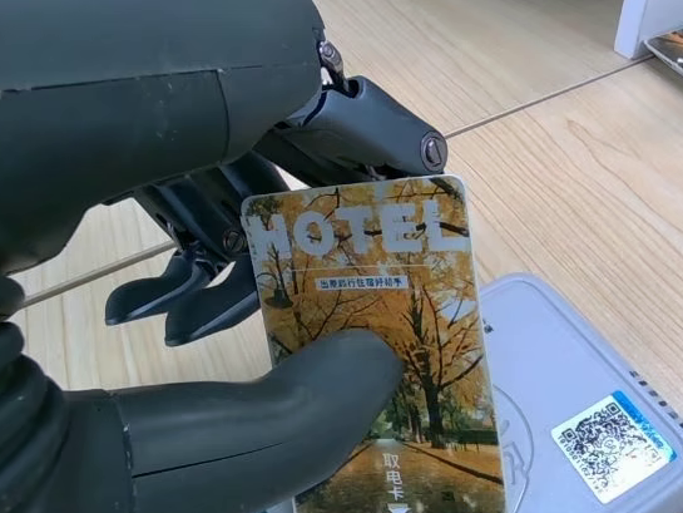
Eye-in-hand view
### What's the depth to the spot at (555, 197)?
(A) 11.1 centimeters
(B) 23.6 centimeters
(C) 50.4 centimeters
B

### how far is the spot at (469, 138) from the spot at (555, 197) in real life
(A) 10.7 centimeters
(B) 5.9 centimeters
B

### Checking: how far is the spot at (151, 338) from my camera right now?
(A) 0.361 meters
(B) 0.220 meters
B

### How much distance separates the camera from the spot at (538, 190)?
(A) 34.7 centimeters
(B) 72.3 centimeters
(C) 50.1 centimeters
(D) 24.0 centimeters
D

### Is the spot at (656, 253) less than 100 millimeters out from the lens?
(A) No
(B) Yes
A

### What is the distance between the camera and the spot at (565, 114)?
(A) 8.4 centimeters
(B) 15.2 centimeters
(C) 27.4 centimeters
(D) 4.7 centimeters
C

